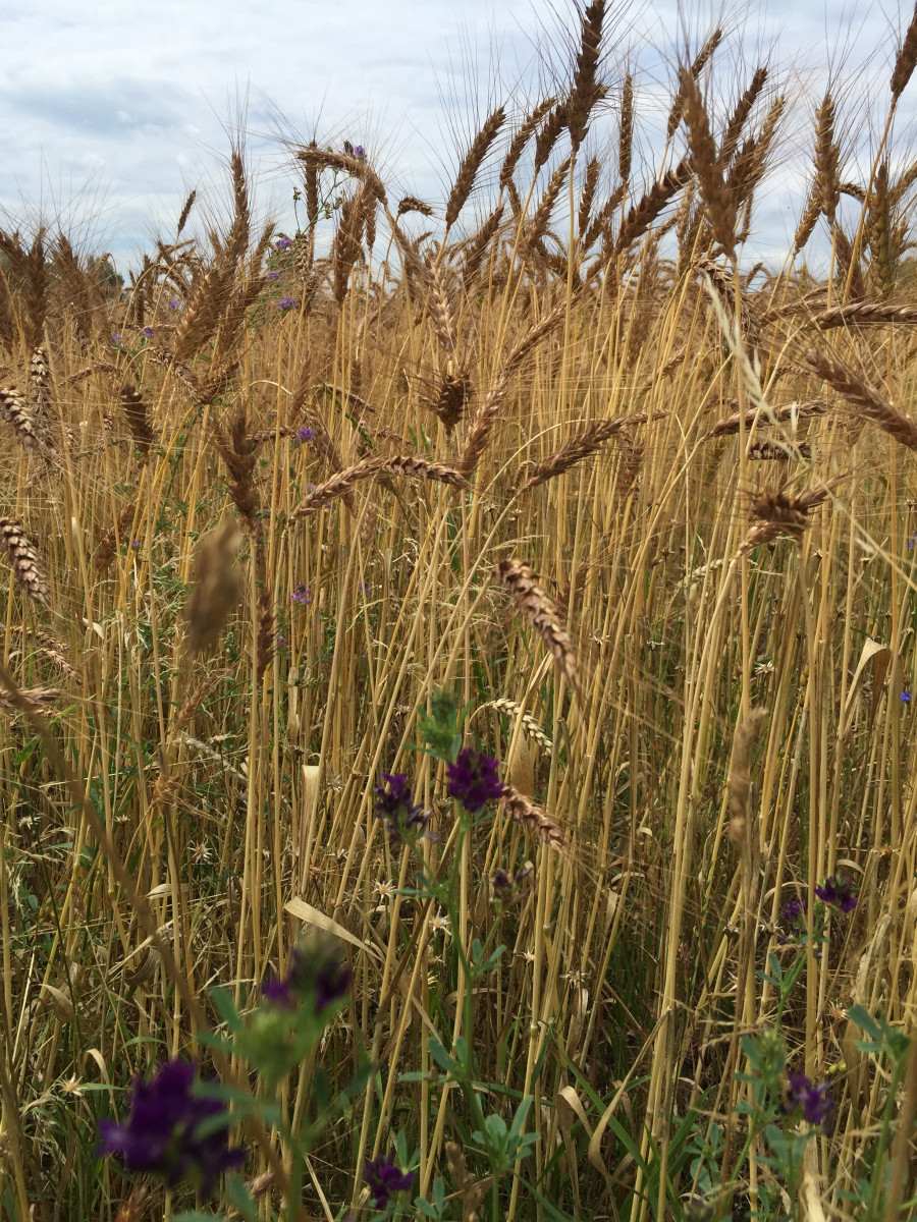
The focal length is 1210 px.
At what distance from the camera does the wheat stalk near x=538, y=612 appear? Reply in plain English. Depth: 18.9 in.
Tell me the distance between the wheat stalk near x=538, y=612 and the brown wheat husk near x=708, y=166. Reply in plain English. Around 8.9 in.
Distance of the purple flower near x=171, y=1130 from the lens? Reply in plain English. 11.3 in.
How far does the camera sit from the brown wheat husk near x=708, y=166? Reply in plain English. 21.5 in from the camera.
